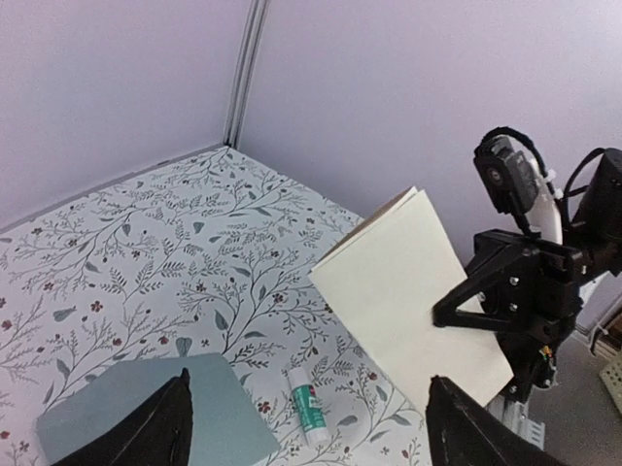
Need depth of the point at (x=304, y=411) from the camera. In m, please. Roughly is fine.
0.31 meters
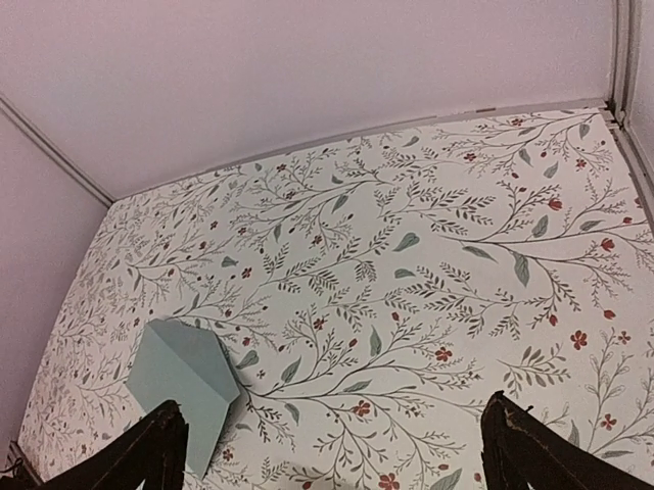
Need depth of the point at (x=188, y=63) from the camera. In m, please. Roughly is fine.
0.48 meters
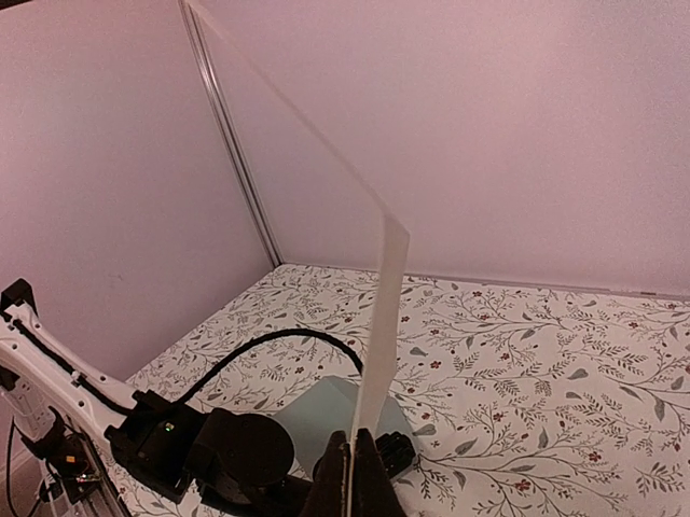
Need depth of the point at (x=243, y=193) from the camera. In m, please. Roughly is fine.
1.03 meters
